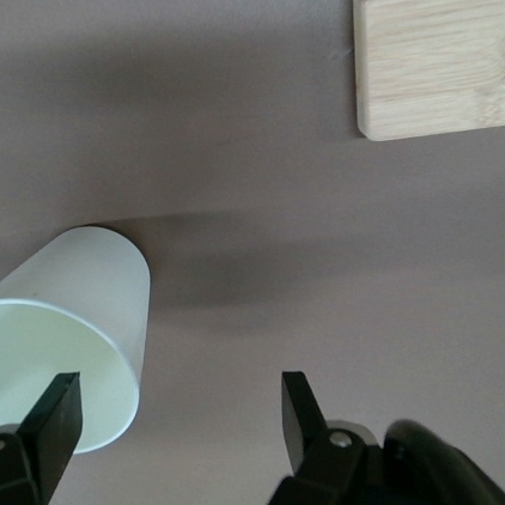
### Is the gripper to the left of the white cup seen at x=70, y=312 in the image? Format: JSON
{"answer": false}

